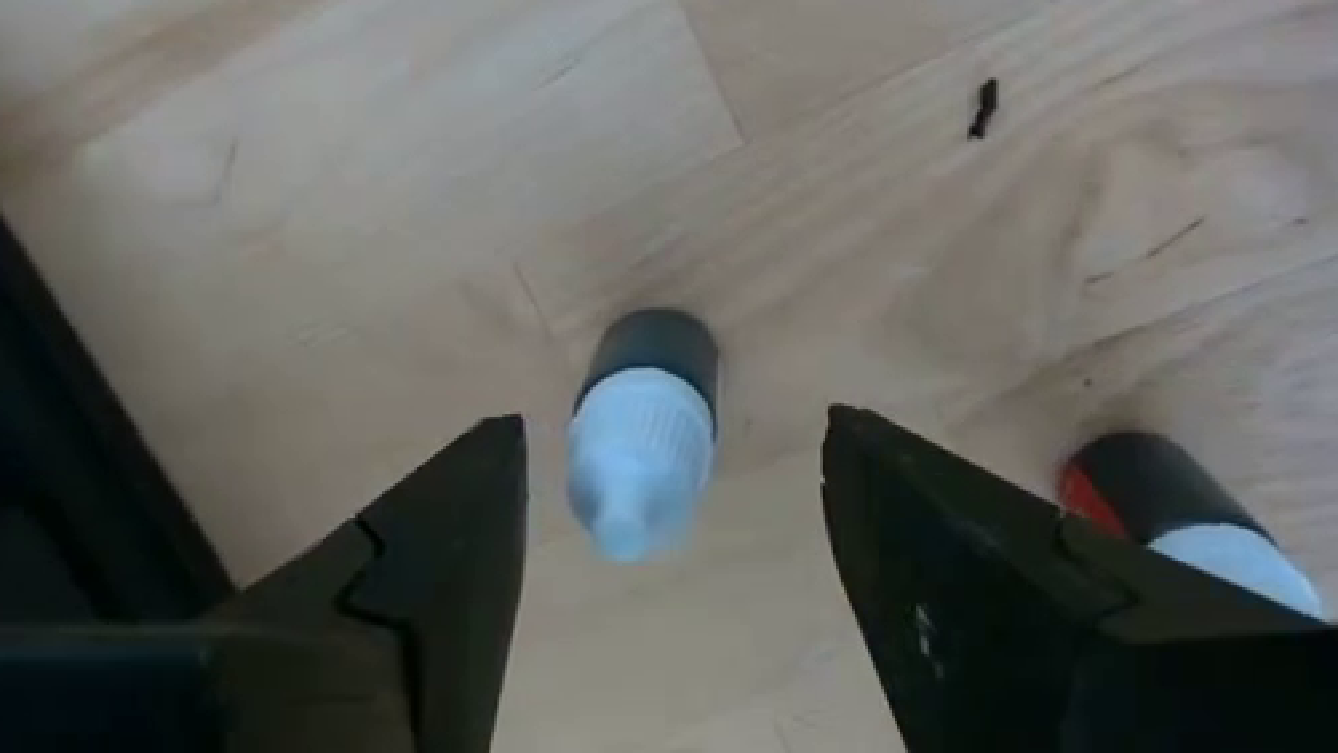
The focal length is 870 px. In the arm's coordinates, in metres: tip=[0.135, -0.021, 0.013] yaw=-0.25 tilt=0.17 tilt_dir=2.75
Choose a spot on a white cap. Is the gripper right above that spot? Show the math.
White cap: at (642, 431)
Going straight down, the gripper lands at: (666, 432)
Gap right in the image: about -0.003 m
Gap up in the image: about 0.000 m
Image right, in the arm's axes = (cos(yaw), sin(yaw)) = (cos(-0.25), sin(-0.25)) = (0.969, -0.247)
Image up, in the arm's axes = (-sin(yaw), cos(yaw)) = (0.247, 0.969)
Move = gap right * image right + gap up * image up = -0.003 * (0.969, -0.247) + 0.000 * (0.247, 0.969) = (-0.003, 0.001) m
Target = tip + move = (0.135, -0.021) + (-0.003, 0.001) = (0.132, -0.020) m
Length of the move = sqrt((-0.003)^2 + 0.001^2) = 0.003 m
Lined up (within 0.02 m)? 0.003 < 0.02, so yes
